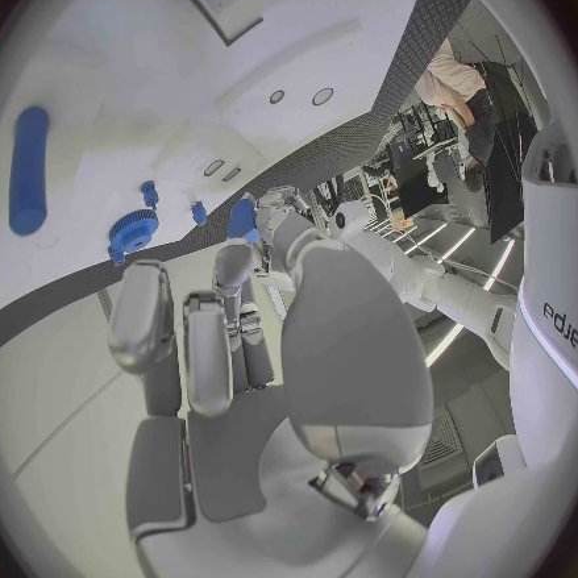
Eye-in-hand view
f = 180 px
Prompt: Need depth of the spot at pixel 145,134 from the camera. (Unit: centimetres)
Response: Roughly 7.6 centimetres.

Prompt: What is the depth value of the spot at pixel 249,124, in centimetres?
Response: Looks like 12.5 centimetres.

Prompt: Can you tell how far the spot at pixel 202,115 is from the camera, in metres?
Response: That's 0.093 metres.

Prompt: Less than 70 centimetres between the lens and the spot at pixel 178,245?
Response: yep

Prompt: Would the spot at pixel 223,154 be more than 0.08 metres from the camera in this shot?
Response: yep

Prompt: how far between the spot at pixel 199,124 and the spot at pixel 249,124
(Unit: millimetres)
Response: Looks like 44 millimetres.

